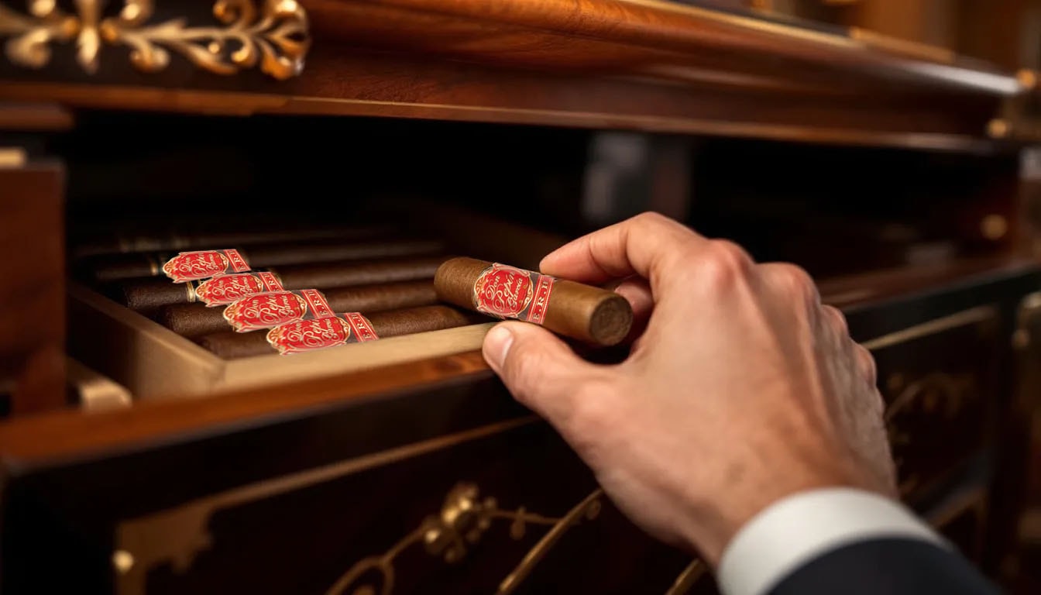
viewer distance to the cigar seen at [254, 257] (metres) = 0.502
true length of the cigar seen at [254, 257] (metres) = 0.161
